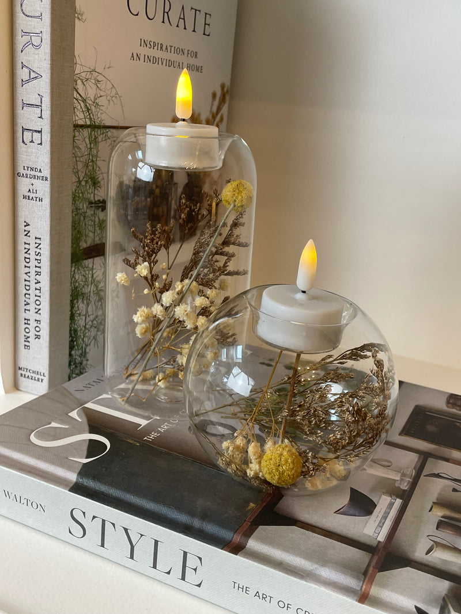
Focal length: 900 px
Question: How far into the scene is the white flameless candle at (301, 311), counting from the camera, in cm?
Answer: 40.0 cm

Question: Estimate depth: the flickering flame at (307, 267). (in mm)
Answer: 408 mm

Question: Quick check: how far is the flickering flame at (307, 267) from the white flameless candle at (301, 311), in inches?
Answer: 0.9 in

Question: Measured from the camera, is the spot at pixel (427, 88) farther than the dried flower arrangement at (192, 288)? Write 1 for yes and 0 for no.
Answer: 1

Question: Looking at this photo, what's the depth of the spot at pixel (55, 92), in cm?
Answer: 48.2 cm

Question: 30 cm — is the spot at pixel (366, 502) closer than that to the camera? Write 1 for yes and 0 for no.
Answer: 0

